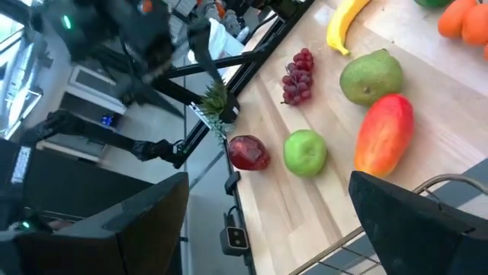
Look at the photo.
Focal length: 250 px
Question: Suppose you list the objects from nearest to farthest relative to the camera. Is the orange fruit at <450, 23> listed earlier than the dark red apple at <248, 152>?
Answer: Yes

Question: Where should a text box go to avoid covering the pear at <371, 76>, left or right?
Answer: Left

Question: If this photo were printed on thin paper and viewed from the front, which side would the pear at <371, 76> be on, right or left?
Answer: Right

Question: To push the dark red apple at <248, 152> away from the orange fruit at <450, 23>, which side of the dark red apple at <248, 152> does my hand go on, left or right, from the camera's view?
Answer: Right

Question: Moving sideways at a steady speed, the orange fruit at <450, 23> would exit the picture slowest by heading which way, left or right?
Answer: Left

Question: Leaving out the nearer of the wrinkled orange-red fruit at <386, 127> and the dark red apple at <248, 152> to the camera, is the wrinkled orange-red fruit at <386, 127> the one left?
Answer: No

